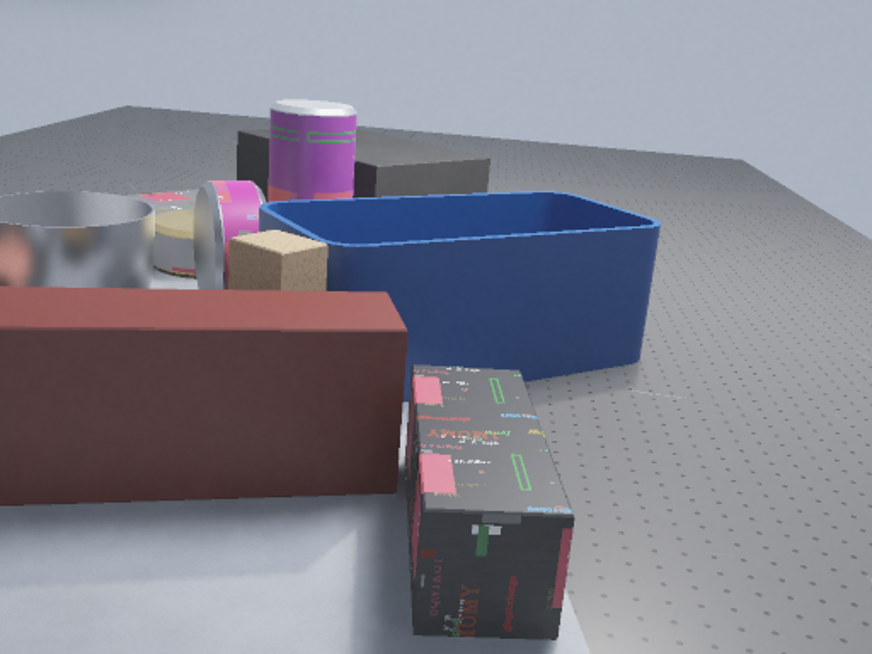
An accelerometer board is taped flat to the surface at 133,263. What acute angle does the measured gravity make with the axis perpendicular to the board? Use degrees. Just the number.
86
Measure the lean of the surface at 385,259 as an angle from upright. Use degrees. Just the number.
0
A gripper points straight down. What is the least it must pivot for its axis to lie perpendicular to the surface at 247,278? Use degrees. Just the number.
90
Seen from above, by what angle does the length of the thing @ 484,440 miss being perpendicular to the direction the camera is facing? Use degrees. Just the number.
87
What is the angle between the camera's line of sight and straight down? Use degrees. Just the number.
72
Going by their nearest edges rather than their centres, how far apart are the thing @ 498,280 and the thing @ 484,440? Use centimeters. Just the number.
6.1
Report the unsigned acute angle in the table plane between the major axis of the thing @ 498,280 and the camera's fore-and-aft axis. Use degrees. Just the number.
57
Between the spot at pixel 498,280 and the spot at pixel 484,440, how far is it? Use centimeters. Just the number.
17.3
